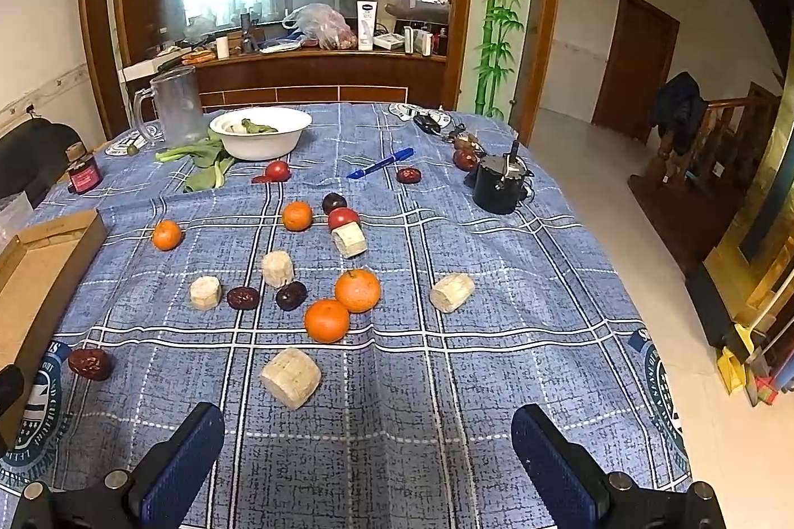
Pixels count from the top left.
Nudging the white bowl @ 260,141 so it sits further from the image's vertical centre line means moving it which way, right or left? Left
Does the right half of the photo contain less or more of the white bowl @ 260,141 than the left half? Less
